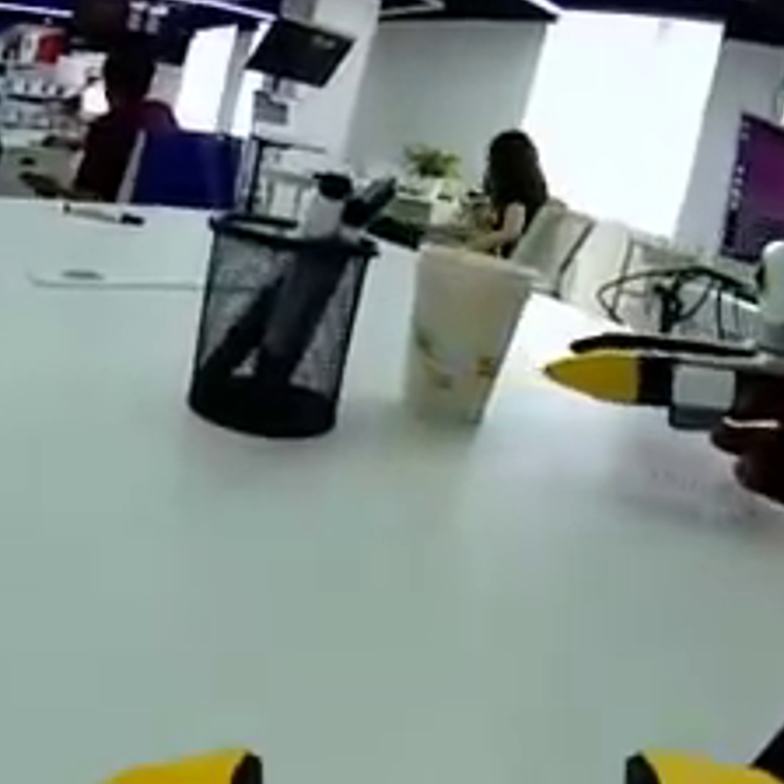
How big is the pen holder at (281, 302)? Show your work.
True size ≈ 9.7 cm
Opposite edges: (254, 431), (294, 236)
Apparent size = √((294 - 254)² + (431 - 236)²) = 199 px
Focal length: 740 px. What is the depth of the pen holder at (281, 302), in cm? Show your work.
Depth = focal length · true size / apparent size = 740 · 9.7 / 199 = 36.1 cm
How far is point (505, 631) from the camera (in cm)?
25.2
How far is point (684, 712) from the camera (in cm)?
22.5
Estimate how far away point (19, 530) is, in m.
0.232
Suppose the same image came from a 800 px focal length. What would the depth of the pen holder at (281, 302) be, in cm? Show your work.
Depth = focal length · true size / apparent size = 800 · 9.7 / 199 = 39.0 cm
